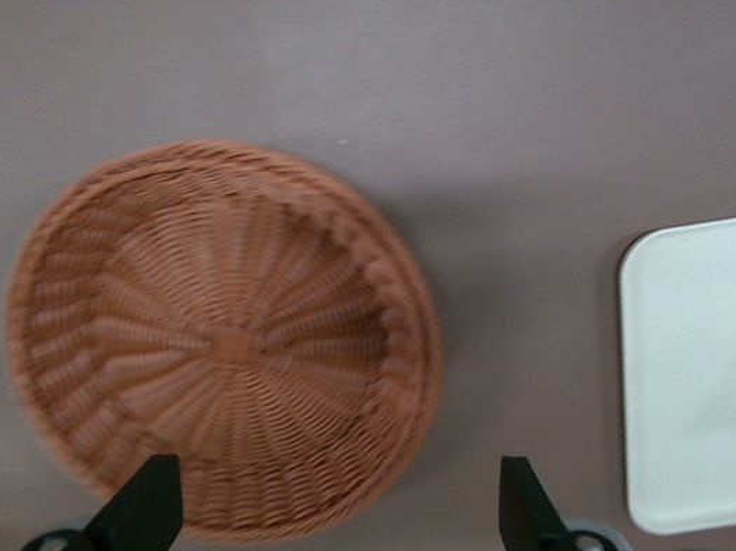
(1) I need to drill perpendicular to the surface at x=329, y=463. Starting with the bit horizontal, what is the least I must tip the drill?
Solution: 44°
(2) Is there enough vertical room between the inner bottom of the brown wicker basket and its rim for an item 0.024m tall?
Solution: yes
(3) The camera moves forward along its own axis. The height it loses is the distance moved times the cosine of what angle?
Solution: 15°
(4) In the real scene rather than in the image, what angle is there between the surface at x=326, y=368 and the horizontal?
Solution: 1°
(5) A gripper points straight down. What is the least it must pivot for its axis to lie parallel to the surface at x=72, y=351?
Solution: 37°
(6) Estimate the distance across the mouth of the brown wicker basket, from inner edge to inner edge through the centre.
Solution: 0.275m
